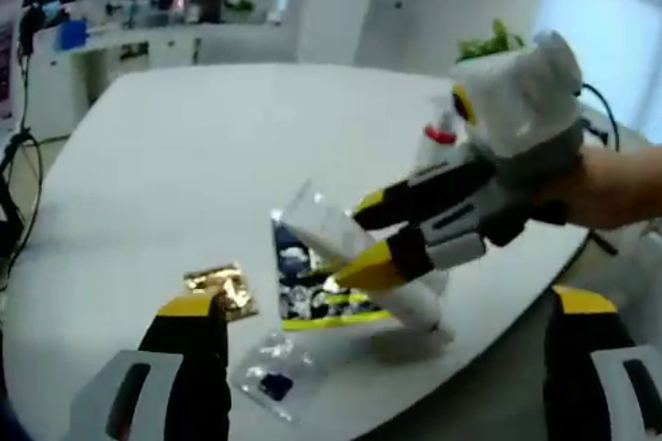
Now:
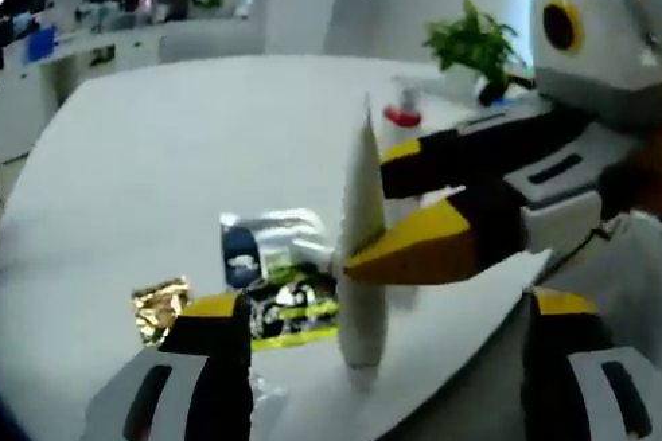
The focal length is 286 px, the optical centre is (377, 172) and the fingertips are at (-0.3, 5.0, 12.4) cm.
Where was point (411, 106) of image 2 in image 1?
[448, 126]
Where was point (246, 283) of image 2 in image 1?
[296, 271]
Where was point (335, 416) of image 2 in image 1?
[368, 389]
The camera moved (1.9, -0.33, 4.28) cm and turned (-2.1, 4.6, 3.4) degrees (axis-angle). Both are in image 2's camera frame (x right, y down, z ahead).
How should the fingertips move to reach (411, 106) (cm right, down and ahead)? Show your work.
In image 1: (448, 126)
Lens distortion: too large to triangulate
Depth ≈ 30.1 cm
Right of the camera ≈ 3.6 cm
Down from the camera ≈ -7.1 cm
Offset = (right, down, depth) - fingertips = (3.6, -7.1, 30.1) - (-0.3, 5.0, 12.4) = (3.9, -12.1, 17.7) cm
Between the fingers? no
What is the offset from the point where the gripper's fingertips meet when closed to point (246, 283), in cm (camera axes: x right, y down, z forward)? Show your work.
In image 1: (296, 271)
Lens distortion: too large to triangulate
Depth ≈ 22.5 cm
Right of the camera ≈ -11.8 cm
Down from the camera ≈ 10.0 cm
Offset = (right, down, depth) - fingertips = (-11.8, 10.0, 22.5) - (-0.3, 5.0, 12.4) = (-11.5, 5.0, 10.1) cm
Between the fingers? no
